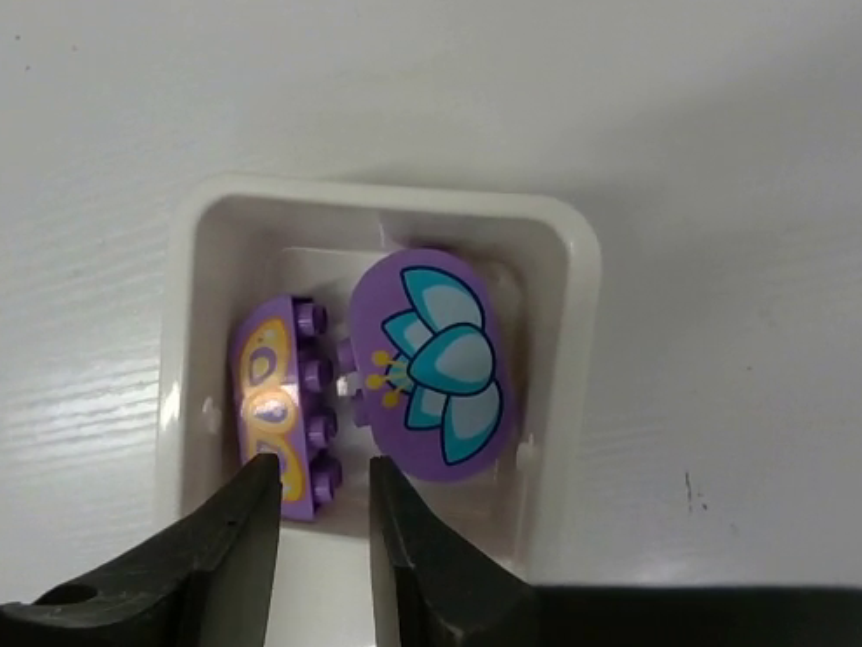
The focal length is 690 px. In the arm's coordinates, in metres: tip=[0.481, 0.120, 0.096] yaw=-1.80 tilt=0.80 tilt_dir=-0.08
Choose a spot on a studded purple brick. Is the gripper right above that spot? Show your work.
Studded purple brick: pixel (281, 407)
Going straight down, the gripper lands at: (361, 430)
Error right in the picture: about -0.018 m
Error up in the picture: about 0.010 m
Picture right, in the arm's axes = (cos(yaw), sin(yaw)) = (cos(-1.80), sin(-1.80)) = (-0.227, -0.974)
Picture up, in the arm's axes = (-sin(yaw), cos(yaw)) = (0.974, -0.227)
Move = error right * picture right + error up * picture up = -0.018 * (-0.227, -0.974) + 0.010 * (0.974, -0.227) = (0.014, 0.015) m
Goal = tip + move = (0.481, 0.120) + (0.014, 0.015) = (0.495, 0.135) m
Distance to move = sqrt(0.014^2 + 0.015^2) = 0.021 m
Lined up (within 0.02 m)? 0.021 >= 0.02, so no
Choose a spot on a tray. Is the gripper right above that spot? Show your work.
Tray: pixel (376, 197)
Going straight down, the gripper lands at: (361, 430)
Error right in the picture: about 0.010 m
Error up in the picture: about 0.061 m
Picture right, in the arm's axes = (cos(yaw), sin(yaw)) = (cos(-1.80), sin(-1.80)) = (-0.227, -0.974)
Picture up, in the arm's axes = (-sin(yaw), cos(yaw)) = (0.974, -0.227)
Move = error right * picture right + error up * picture up = 0.010 * (-0.227, -0.974) + 0.061 * (0.974, -0.227) = (0.057, -0.024) m
Goal = tip + move = (0.481, 0.120) + (0.057, -0.024) = (0.538, 0.096) m
Distance to move = sqrt(0.057^2 + (-0.024)^2) = 0.062 m
Lined up (within 0.02 m)? 0.062 >= 0.02, so no
